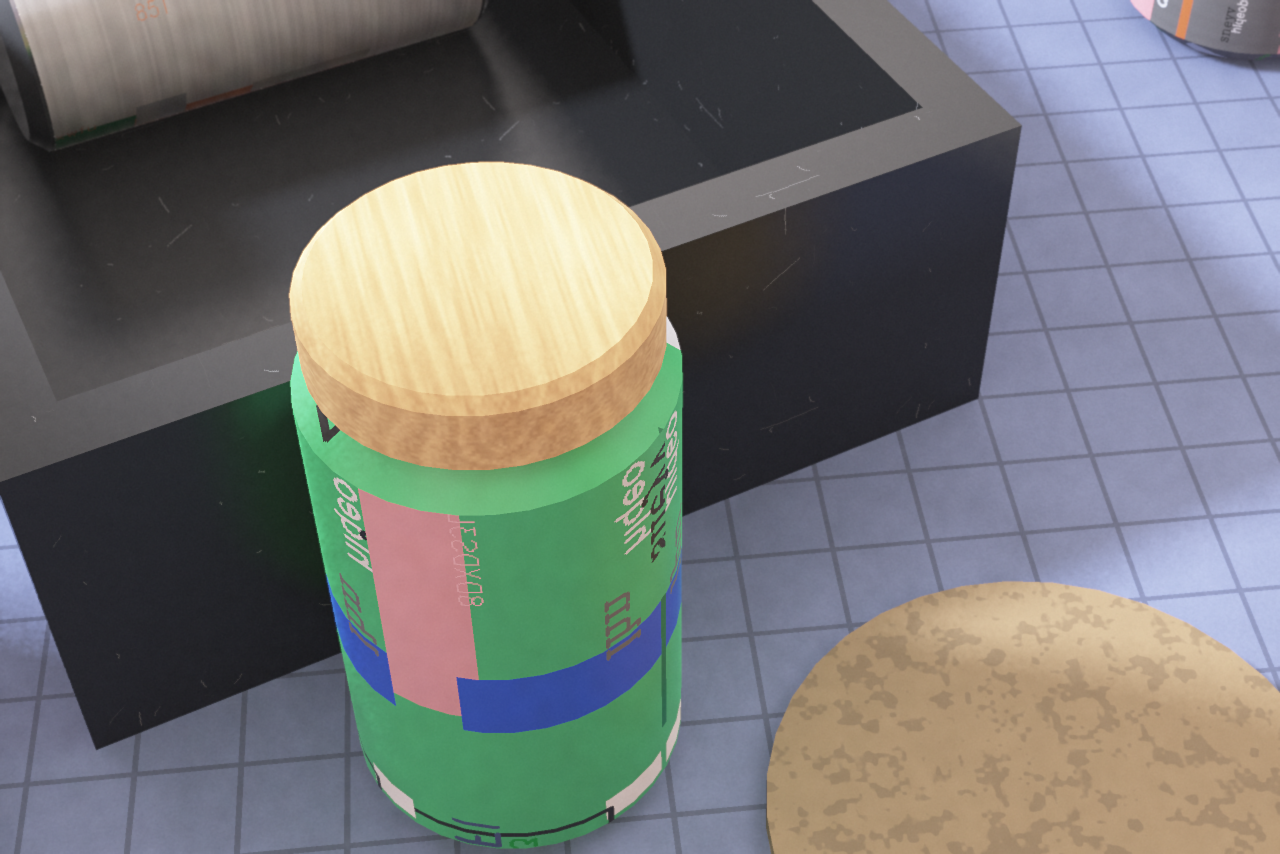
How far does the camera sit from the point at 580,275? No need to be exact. 0.28 m
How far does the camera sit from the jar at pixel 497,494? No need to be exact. 0.28 m
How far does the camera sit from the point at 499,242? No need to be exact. 0.29 m
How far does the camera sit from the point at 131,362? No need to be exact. 0.44 m
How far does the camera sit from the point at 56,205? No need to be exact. 0.47 m
